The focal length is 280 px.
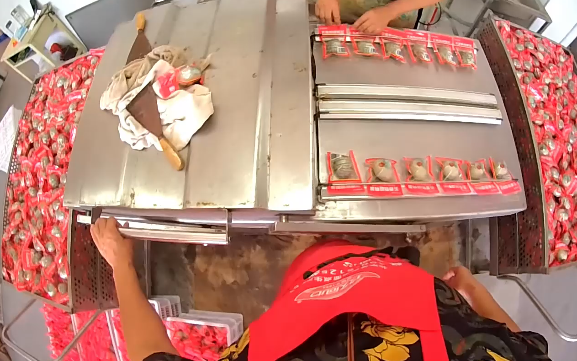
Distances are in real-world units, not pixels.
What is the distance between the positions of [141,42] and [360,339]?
0.916 metres

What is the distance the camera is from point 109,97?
0.595 m

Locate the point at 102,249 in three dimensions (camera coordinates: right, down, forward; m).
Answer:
(-0.425, 0.157, 0.527)

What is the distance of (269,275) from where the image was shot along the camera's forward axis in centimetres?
140.8

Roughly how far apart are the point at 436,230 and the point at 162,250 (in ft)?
5.348

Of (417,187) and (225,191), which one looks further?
(417,187)

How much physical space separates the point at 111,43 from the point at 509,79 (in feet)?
5.542

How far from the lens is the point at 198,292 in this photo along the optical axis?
1470 millimetres

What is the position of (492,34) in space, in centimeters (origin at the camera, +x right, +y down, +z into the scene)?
(108.9, -78.6, 106.0)

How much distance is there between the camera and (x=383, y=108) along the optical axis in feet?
2.597

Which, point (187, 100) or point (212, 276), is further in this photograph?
point (212, 276)

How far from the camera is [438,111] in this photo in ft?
2.571

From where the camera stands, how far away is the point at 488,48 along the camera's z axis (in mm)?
1122

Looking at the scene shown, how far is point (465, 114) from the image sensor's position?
788 millimetres

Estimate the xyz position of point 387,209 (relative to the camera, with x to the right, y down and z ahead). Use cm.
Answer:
(25.8, 7.7, 69.8)

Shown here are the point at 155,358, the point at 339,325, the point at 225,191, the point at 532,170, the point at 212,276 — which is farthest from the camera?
the point at 212,276

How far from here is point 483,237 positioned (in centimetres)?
172.8

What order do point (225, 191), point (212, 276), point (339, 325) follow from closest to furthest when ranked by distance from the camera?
1. point (339, 325)
2. point (225, 191)
3. point (212, 276)

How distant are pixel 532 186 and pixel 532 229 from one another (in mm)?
178

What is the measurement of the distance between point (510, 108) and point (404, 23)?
0.640 metres

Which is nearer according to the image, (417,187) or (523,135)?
(417,187)

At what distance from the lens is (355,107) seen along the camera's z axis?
791mm

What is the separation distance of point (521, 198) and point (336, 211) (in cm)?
65.3
